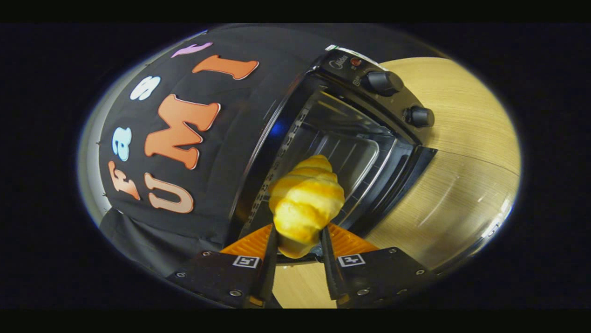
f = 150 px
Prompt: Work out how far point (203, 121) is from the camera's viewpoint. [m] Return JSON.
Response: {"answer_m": 0.528}

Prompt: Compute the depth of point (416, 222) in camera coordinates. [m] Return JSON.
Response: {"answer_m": 0.130}

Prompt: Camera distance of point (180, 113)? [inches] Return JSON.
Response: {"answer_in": 18.8}

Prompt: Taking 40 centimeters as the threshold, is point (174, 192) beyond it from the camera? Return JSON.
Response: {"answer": true}

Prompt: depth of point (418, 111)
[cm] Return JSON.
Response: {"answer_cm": 10.2}

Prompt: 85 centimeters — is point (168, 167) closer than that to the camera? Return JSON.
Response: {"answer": true}

